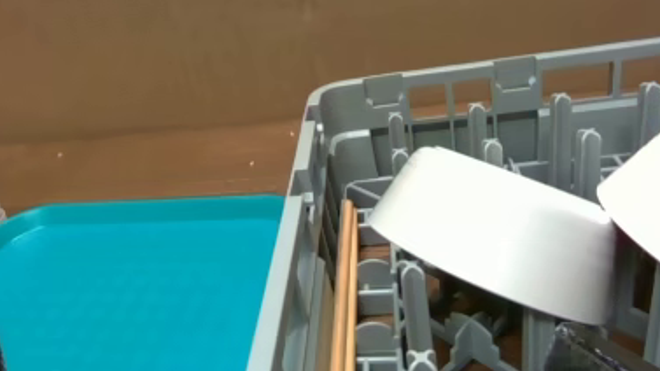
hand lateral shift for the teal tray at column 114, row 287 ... Left 12.0 centimetres.
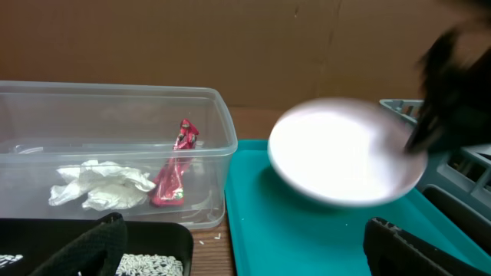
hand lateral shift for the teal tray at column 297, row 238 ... Right 6.2 centimetres.
